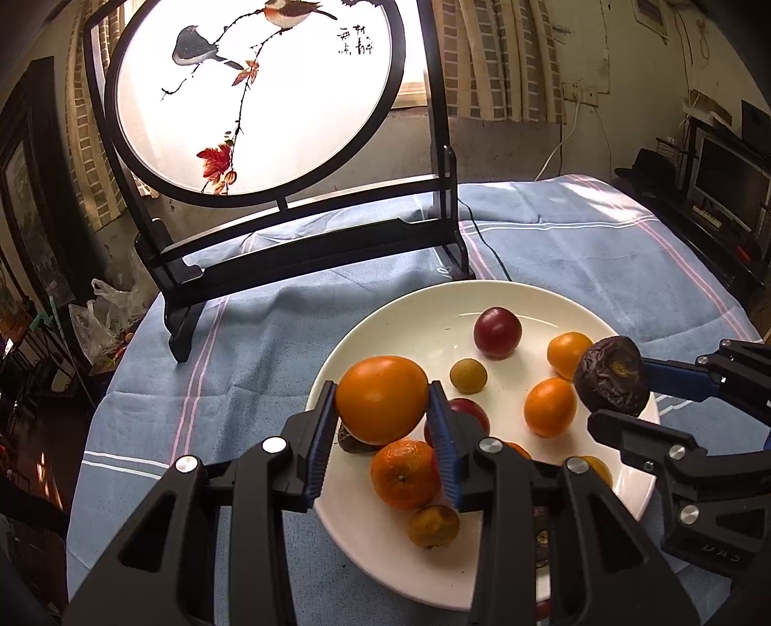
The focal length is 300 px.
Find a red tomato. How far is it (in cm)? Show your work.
Pixel: (496, 329)
Opposite edges: (482, 353), (511, 312)
Apparent span = √((511 − 482)² + (353 − 312)²) = 50 px
True span ≈ 3.9 cm
Depth = focal length × true span / apparent span = 300 × 3.9 / 50 = 23.4 cm
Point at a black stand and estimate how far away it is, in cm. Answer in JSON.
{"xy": [186, 285], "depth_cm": 31.3}
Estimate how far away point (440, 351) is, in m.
0.242
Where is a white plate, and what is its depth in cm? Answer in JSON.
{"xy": [427, 327], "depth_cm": 25.4}
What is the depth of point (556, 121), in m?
0.629
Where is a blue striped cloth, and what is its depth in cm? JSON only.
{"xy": [568, 235], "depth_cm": 35.6}
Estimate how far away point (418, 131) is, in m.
0.820
